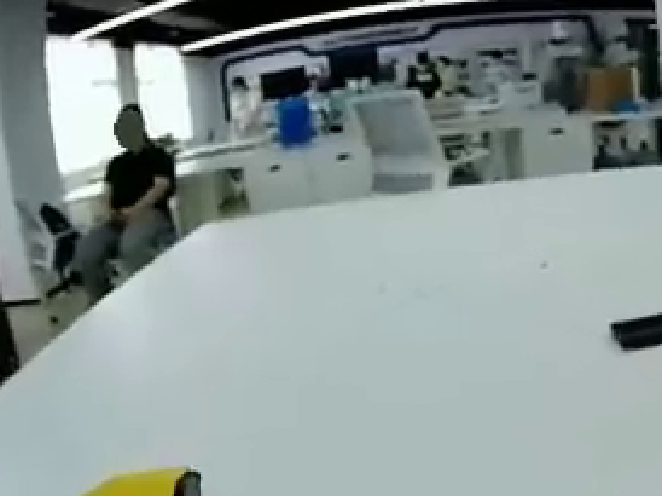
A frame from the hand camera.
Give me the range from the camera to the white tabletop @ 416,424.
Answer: It's about 0.36 m away.
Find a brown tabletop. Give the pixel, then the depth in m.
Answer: I'd need a view that shows the brown tabletop, and this one doesn't.
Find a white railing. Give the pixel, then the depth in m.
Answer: I can't spot any white railing.
